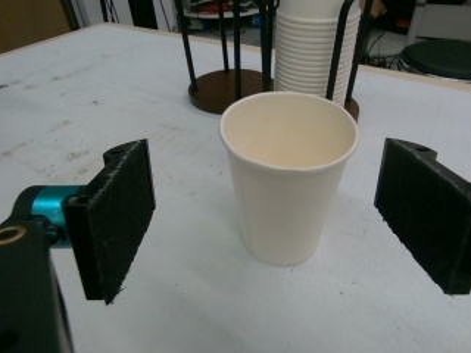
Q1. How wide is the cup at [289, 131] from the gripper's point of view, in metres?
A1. about 0.059 m

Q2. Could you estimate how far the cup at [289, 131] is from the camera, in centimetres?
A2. about 20.6 cm

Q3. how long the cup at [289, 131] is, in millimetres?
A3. about 102 mm

